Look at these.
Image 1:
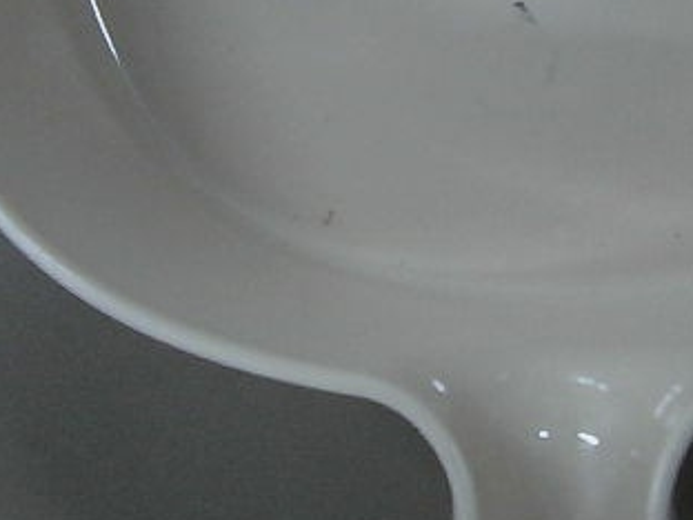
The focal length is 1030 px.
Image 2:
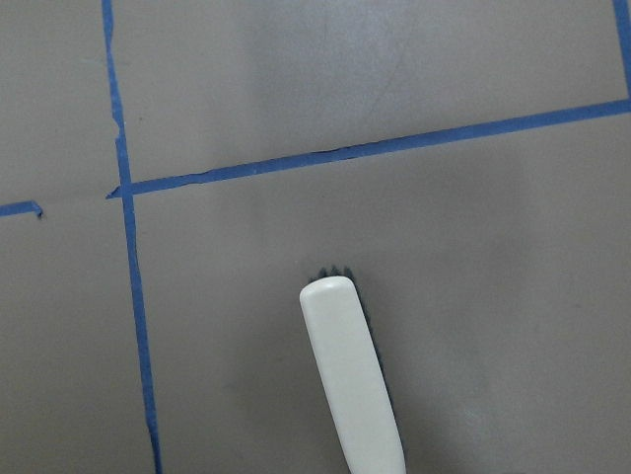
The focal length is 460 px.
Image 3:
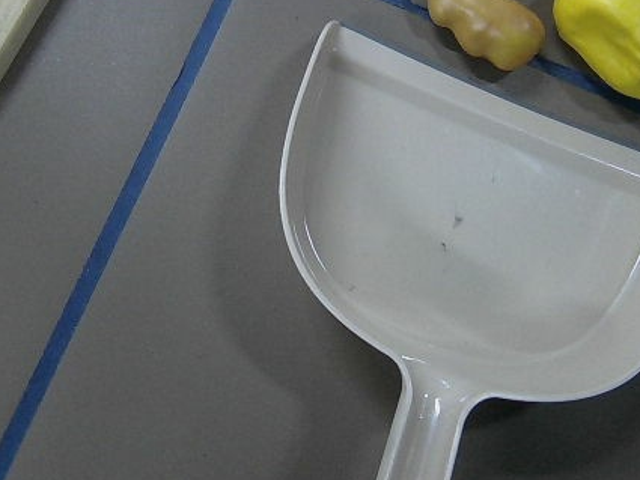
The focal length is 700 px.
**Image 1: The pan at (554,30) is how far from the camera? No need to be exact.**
It's 198 millimeters away.

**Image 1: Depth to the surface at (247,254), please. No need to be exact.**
199 millimeters from the camera.

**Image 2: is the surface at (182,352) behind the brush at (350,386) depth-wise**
yes

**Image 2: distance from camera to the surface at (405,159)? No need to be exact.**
Depth: 351 millimeters.

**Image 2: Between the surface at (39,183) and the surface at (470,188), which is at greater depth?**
It's the surface at (39,183).

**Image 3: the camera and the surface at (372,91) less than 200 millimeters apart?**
no

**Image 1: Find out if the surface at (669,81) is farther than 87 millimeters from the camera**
yes

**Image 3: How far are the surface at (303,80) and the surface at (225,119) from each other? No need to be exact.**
Somewhere around 53 millimeters.

